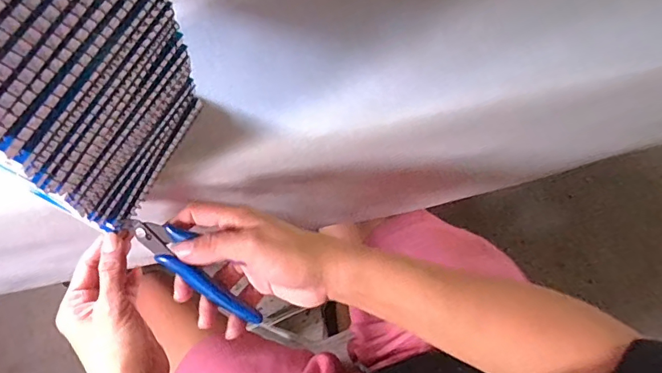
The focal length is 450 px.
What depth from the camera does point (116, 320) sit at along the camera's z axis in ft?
0.965

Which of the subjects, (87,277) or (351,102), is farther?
(351,102)

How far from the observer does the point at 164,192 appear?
35.3 centimetres

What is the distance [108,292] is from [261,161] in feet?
0.515

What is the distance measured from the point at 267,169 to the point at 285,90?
0.070 meters

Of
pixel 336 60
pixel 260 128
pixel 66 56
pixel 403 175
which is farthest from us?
pixel 403 175

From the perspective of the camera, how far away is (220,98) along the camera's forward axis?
373mm

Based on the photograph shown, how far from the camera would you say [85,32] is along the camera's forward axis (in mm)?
190

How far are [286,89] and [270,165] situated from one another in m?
0.067

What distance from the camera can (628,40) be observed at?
482mm

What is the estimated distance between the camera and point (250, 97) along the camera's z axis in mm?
376

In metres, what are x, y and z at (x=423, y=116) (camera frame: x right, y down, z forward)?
(0.076, -0.061, 0.402)

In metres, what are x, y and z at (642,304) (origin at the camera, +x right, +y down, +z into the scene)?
(0.761, 0.288, 1.307)

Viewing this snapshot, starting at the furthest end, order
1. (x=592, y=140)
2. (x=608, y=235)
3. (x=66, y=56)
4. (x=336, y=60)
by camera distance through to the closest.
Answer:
1. (x=608, y=235)
2. (x=592, y=140)
3. (x=336, y=60)
4. (x=66, y=56)

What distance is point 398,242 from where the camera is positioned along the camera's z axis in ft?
1.798

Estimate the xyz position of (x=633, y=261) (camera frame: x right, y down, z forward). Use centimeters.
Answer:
(74.6, 18.1, 130.5)

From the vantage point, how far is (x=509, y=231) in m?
1.271

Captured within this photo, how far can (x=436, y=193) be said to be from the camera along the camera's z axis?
555 millimetres

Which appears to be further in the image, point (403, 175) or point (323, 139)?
point (403, 175)

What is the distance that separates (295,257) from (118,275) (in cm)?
12.9

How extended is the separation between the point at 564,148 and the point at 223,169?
395 mm

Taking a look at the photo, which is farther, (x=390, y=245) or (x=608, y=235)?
(x=608, y=235)

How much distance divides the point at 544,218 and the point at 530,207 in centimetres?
4.4
